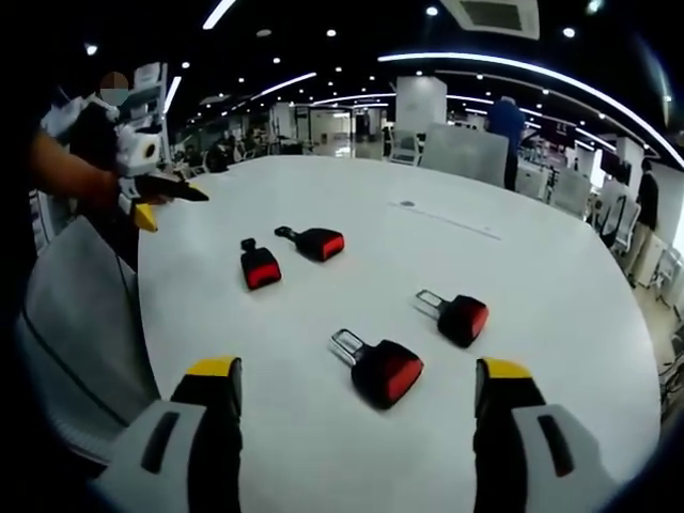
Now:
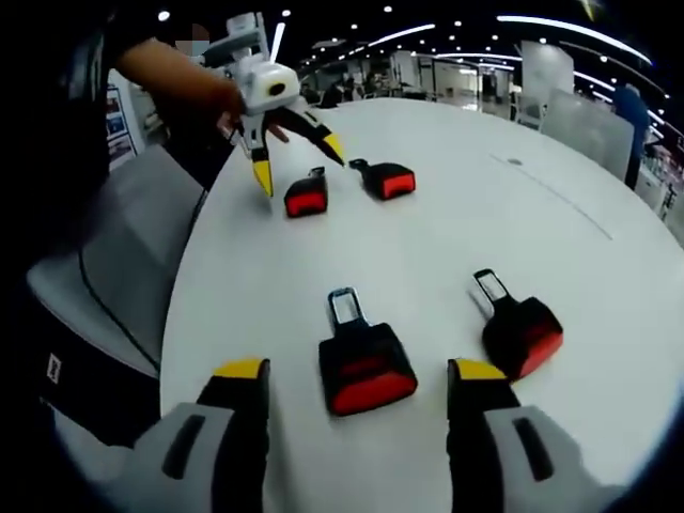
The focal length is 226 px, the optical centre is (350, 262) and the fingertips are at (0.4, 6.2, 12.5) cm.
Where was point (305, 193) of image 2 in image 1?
[260, 267]
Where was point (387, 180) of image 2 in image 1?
[324, 244]
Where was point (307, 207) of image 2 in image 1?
[265, 278]
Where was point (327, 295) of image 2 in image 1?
[331, 338]
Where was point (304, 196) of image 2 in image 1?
[260, 269]
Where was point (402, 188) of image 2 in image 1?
[336, 248]
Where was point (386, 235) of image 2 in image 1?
[338, 287]
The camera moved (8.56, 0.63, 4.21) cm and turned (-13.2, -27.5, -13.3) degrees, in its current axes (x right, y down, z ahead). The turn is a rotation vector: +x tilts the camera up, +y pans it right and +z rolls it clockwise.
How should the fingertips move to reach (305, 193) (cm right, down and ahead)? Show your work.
In image 1: (260, 267)
Lens distortion: small
Corrected for the turn = (260, 267) rotated by (13.2, 27.5, 13.3) degrees = (379, 207)
Parallax in x = 379 - 305 = 74 px
Pixels from centre = 379 - 350 = 29 px
Depth = (focal length · move right - pixels from centre · move ahead) / parallax = (226 · 8.56 - 29 · 4.21) / 74 = (1934.56 - 122.09) / 74 = 1812.47 / 74 = 24.5 cm
Right of the camera ≈ -5.1 cm
Down from the camera ≈ -7.8 cm
Offset = (right, down, depth) - fingertips = (-5.1, -7.8, 24.5) - (0.4, 6.2, 12.5) = (-5.5, -14.0, 12.0) cm
Between the fingers? no
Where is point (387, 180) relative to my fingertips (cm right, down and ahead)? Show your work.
In image 1: (324, 244)
Lens distortion: small
Corrected for the turn = (324, 244) rotated by (13.2, 27.5, 13.3) degrees = (450, 193)
Parallax in x = 450 - 387 = 63 px
Pixels from centre = 450 - 350 = 100 px
Depth = (focal length · move right - pixels from centre · move ahead) / parallax = (226 · 8.56 - 100 · 4.21) / 63 = (1934.56 - 421) / 63 = 1513.56 / 63 = 24.0 cm
Right of the camera ≈ 4.2 cm
Down from the camera ≈ -9.3 cm
Offset = (right, down, depth) - fingertips = (4.2, -9.3, 24.0) - (0.4, 6.2, 12.5) = (3.8, -15.5, 11.5) cm
Between the fingers? no
